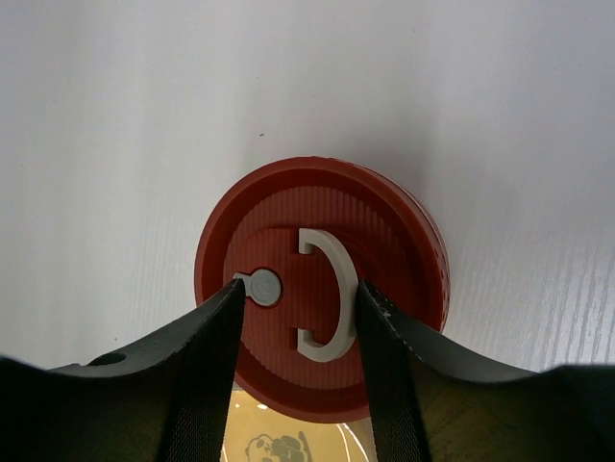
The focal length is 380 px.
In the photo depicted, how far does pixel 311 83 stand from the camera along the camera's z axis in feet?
0.71

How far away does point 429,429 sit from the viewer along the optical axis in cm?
6.3

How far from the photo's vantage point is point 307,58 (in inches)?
8.50

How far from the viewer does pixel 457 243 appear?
7.47 inches

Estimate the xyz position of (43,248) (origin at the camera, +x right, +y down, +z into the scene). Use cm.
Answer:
(-23.1, 1.3, 32.7)

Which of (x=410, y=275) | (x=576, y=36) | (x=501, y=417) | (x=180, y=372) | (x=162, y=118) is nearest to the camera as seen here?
(x=501, y=417)

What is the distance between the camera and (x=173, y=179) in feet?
0.86

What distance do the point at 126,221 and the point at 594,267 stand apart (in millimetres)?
291

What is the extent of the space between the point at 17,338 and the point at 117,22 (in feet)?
0.97

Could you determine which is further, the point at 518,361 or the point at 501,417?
the point at 518,361

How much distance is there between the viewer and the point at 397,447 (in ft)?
0.27

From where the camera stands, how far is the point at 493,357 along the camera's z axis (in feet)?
0.61

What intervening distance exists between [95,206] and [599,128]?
1.068 feet

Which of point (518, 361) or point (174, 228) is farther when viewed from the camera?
point (174, 228)

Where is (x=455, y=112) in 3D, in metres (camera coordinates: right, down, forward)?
(0.073, -0.061, 0.186)

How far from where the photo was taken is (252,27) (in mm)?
229

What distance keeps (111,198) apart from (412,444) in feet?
0.93
